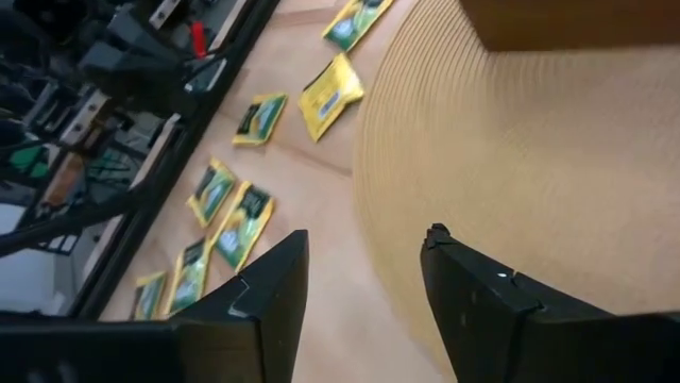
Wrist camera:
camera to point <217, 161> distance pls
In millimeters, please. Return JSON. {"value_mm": 435}
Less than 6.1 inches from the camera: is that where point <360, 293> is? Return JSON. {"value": false}
